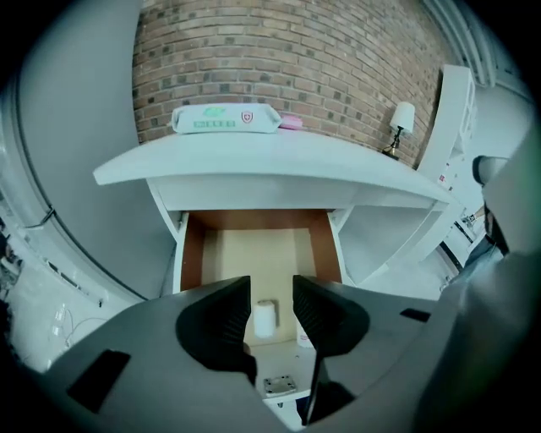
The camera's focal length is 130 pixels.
How far back from the lens is the small white bottle located at [265, 319]? Answer in a sentence. Measured from the camera, the small white bottle located at [265, 319] is 0.200m away.
Tell me how far into the scene the open drawer located at [254, 245] sits, measured from the camera. Answer in a sentence. The estimated depth of the open drawer located at [254, 245] from the camera is 0.298m.
Give me the range from the camera to the spot at [220, 232]. Answer in a sentence. From where the picture was taken, the spot at [220, 232] is about 0.300m away.
What distance is there between the small white bottle located at [265, 319] and the open drawer located at [254, 245]? Answer in a sentence. The segment joining the small white bottle located at [265, 319] and the open drawer located at [254, 245] has a length of 0.159m.
Find the difference in distance from the camera, the spot at [314, 124] versus the spot at [240, 280]. Answer in a sentence. The spot at [314, 124] is more remote from the camera than the spot at [240, 280] by 0.514m.
